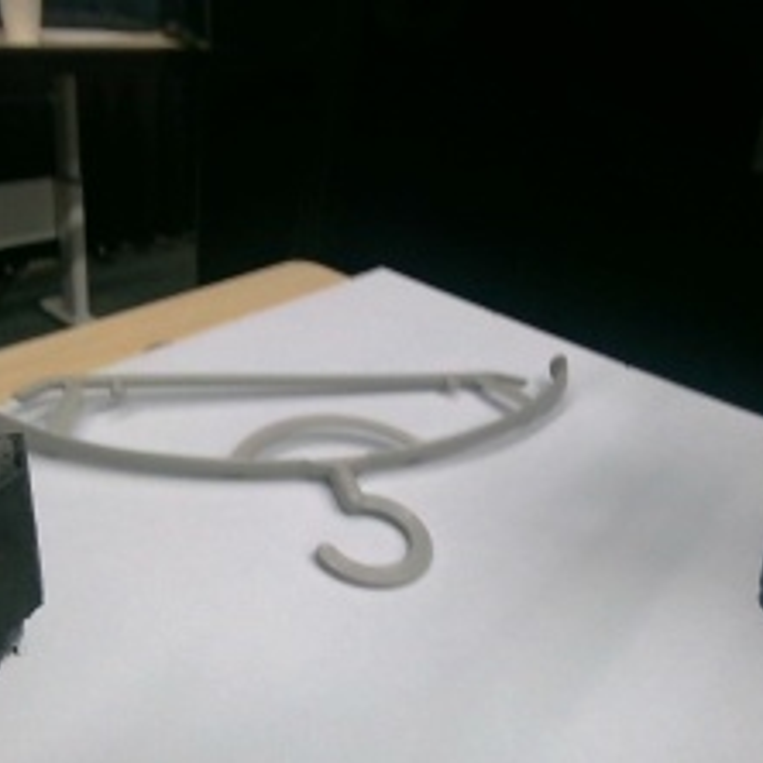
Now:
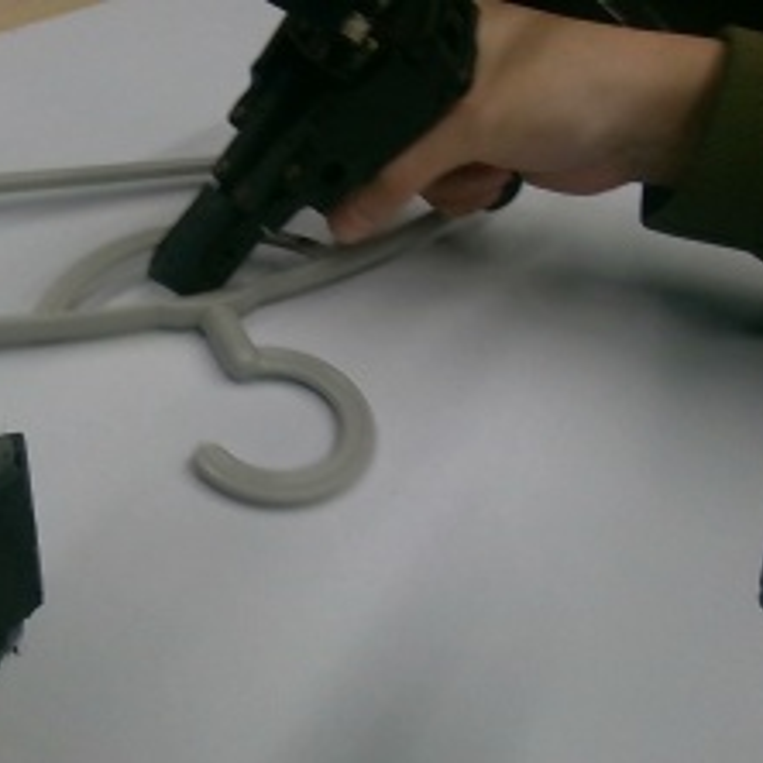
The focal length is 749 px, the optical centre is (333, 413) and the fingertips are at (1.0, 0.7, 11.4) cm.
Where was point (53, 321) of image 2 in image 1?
[239, 463]
